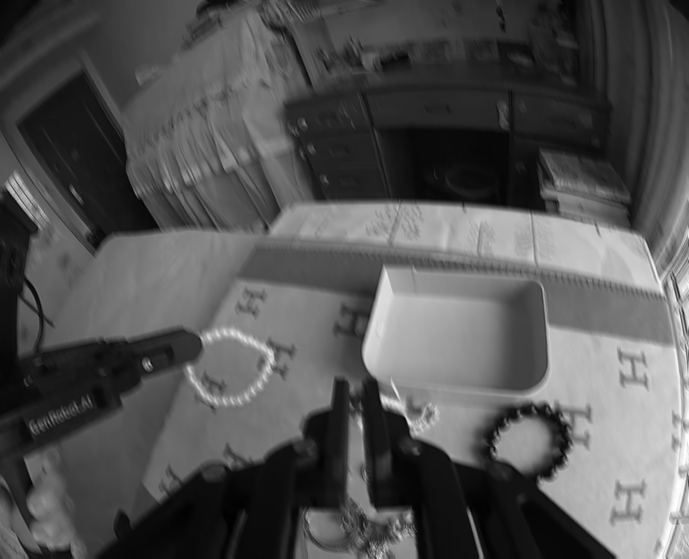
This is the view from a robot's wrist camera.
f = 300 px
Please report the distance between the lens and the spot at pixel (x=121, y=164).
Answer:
2.27 meters
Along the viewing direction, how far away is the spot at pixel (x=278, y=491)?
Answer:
0.05 meters
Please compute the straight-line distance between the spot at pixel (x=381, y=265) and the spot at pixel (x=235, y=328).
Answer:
0.23 meters
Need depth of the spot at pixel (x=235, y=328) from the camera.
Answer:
0.41 meters
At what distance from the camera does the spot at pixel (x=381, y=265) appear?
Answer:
0.40 meters
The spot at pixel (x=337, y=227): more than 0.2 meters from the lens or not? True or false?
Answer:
true
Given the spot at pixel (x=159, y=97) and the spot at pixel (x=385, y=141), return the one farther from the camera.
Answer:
the spot at pixel (x=159, y=97)
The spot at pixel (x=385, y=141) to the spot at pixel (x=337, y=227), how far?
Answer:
0.77 meters
